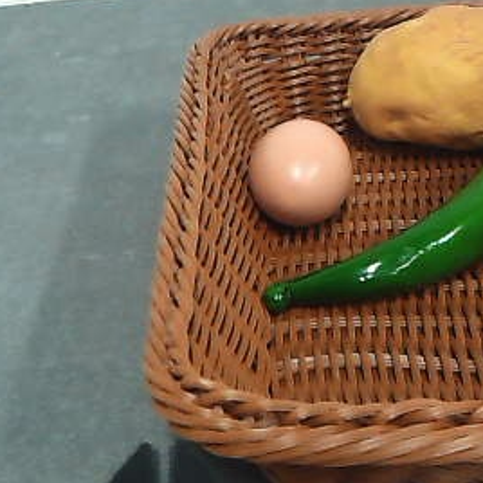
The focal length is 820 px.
Which side of the green pepper at (437, 231) would I tap, left or right as seen in the image, to move it farther from the pale pink fruit at (303, 170)? Left.
Tapping the pale pink fruit at (303, 170) on its left side as the camera sees it: will that move the pale pink fruit at (303, 170) away from the orange-yellow fruit at (456, 72)? No.
Which vertical edge of the picture, right or left, is furthest from the green pepper at (437, 231)? Left.
